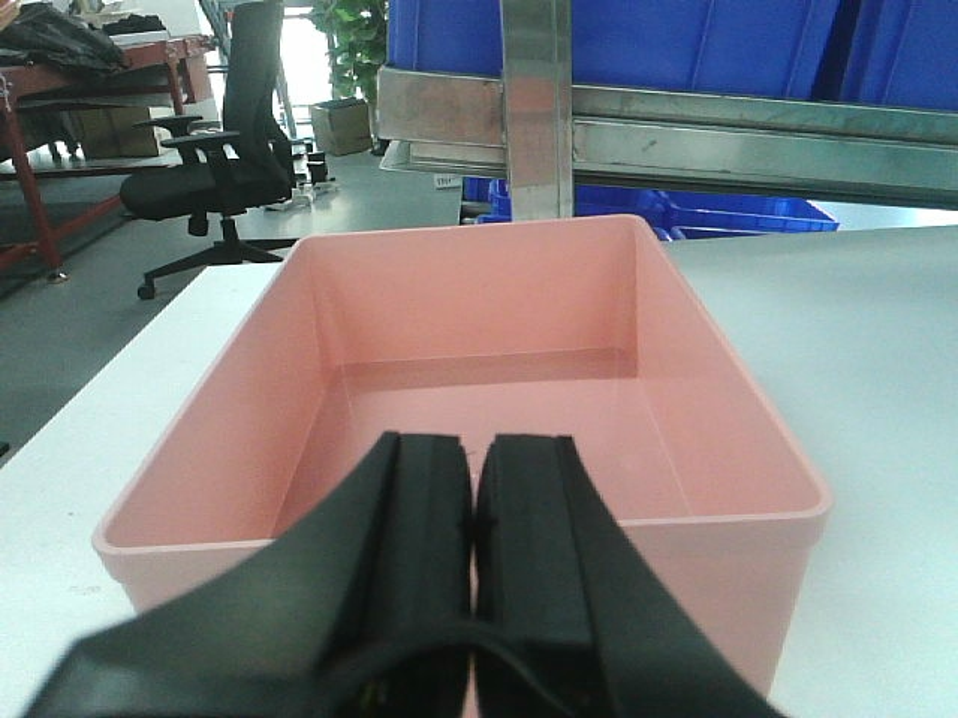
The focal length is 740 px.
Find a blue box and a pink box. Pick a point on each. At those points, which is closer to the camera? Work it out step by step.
Blue box: pixel (699, 45), depth ≈ 72.0 cm
Pink box: pixel (533, 328), depth ≈ 52.6 cm
Compare the depths: 52.6 < 72.0
Closer: pink box
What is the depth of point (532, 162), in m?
0.685
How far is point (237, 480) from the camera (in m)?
0.344
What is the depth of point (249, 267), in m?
0.796
